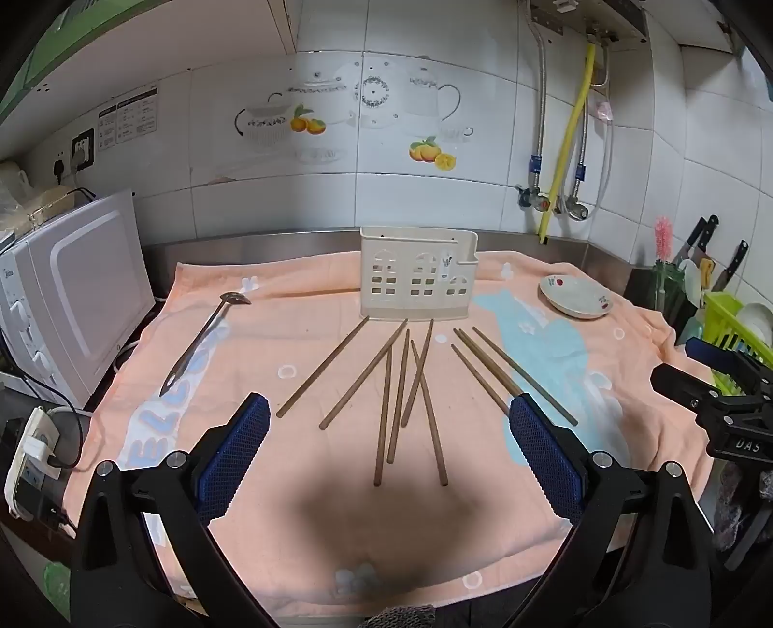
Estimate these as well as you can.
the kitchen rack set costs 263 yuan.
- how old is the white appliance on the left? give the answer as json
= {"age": null, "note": "can't tell from the photo"}
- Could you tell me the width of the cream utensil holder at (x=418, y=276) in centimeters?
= 18.8
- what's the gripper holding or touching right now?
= it isn't holding anything.
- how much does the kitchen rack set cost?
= 263 yuan
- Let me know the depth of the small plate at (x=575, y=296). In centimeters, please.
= 60.7
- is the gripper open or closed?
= wide open
